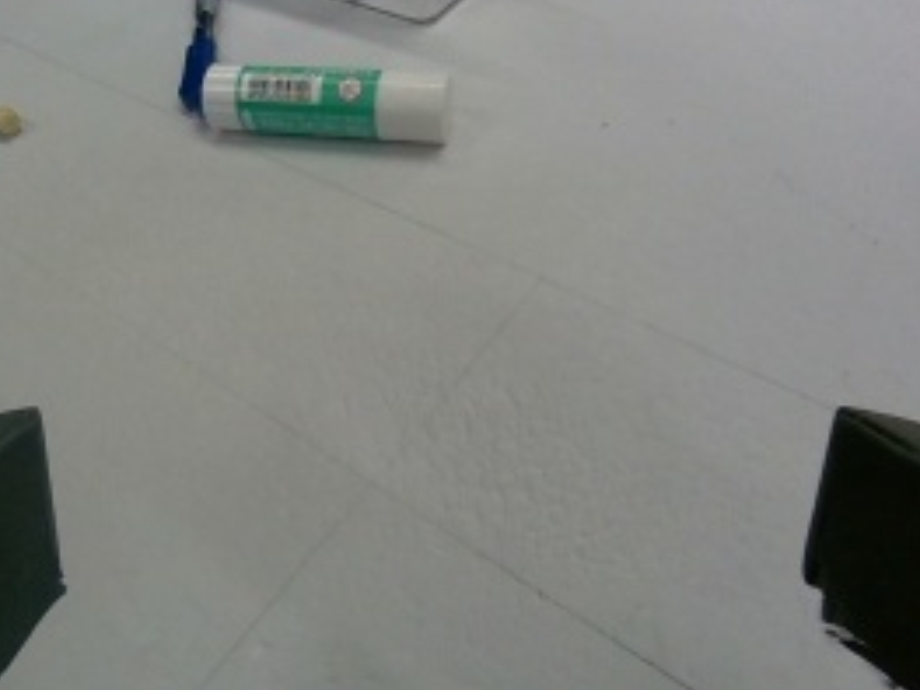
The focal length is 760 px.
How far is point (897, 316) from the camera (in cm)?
22.9
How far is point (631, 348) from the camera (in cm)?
23.3
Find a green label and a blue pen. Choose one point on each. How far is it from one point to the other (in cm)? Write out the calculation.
Green label: at (323, 106), depth ≈ 28.8 cm
Blue pen: at (197, 36), depth ≈ 34.4 cm
Difference across the image ≈ 8.0 cm
Depth difference = 34.4 − 28.8 = 5.6 cm
Straight-line distance = √(difference across the image² + depth difference²) = √(8.0² + 5.6²) = 9.8 cm
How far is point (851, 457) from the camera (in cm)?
8.3
